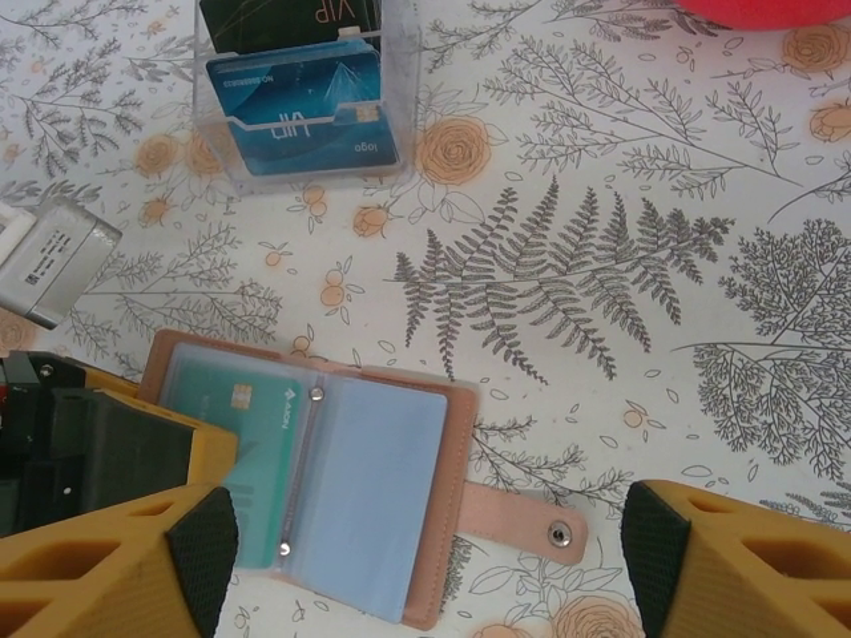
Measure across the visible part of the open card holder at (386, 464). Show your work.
Physical size ≈ 10.6 cm
Opposite edges: (333, 596), (383, 369)
Size in the image = √((383 − 333)² + (596 − 369)²) = 232 px
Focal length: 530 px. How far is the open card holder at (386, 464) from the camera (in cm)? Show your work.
Depth = focal length × physical size ÷ size in the image = 530 × 10.6 ÷ 232 = 24.2 cm
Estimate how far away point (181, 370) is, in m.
0.259
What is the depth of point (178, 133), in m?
0.324
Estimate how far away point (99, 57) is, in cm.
35.6
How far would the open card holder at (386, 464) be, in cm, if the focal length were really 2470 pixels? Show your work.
Depth = focal length × physical size ÷ size in the image = 2470 × 10.6 ÷ 232 = 112.9 cm
